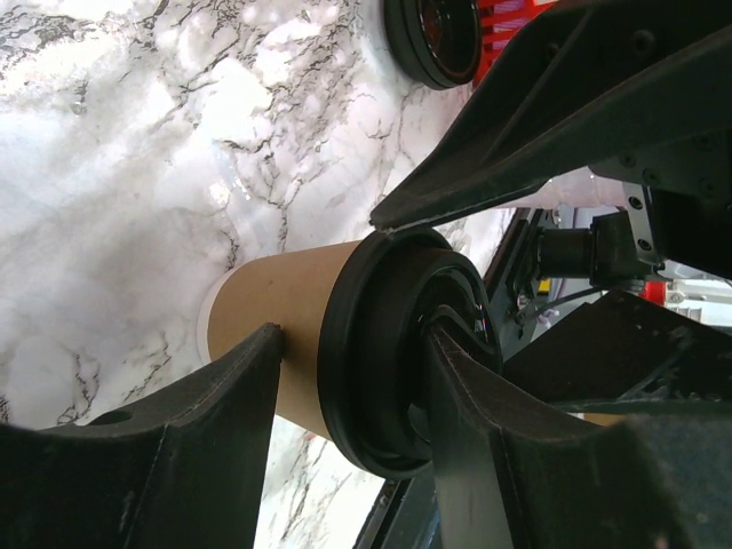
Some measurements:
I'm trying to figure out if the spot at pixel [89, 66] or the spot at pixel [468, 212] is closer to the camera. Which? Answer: spot at pixel [468, 212]
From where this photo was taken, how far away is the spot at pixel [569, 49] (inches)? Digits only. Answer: 4.6
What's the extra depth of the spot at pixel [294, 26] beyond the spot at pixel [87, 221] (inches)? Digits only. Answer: 3.0
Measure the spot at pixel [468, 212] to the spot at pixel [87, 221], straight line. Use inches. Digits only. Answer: 5.2
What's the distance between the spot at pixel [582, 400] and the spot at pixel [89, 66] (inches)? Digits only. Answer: 8.3
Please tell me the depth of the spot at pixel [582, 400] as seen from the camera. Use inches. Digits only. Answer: 6.2
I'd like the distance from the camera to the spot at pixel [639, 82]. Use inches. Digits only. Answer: 3.5
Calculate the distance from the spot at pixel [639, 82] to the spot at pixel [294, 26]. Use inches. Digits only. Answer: 7.7
